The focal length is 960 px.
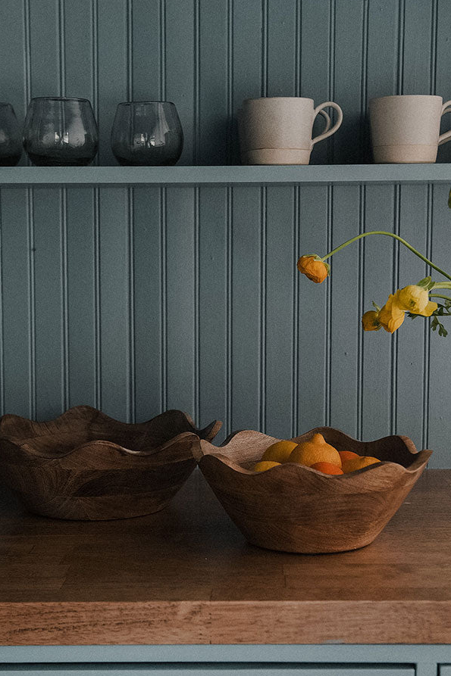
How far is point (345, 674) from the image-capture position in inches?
41.0

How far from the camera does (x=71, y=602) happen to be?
1.05 m

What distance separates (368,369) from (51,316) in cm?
57

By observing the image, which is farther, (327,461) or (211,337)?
(211,337)

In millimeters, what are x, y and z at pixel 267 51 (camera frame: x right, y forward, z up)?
(72, 1668, 496)

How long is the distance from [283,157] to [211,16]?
35cm

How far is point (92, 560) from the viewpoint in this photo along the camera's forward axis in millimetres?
1202

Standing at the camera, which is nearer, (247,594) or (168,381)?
(247,594)

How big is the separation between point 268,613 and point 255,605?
17mm

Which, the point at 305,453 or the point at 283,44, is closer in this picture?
the point at 305,453

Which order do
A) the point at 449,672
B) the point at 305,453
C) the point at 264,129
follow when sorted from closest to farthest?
the point at 449,672, the point at 305,453, the point at 264,129

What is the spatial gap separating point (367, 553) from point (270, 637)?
22 centimetres

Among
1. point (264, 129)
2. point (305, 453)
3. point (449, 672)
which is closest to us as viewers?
point (449, 672)

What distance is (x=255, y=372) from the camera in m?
1.71

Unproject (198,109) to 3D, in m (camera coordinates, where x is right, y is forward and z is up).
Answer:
(-0.05, 1.68, 0.40)

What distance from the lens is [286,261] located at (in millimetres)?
1693

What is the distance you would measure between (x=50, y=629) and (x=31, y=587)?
69 millimetres

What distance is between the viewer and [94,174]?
1.45 metres

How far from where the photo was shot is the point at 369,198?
1.68 m

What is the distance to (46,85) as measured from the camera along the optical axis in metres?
1.68

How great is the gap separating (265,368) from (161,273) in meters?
0.25

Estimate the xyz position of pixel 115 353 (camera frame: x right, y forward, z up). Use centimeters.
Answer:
(-20, 171, -3)

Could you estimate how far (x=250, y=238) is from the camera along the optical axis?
5.55 ft
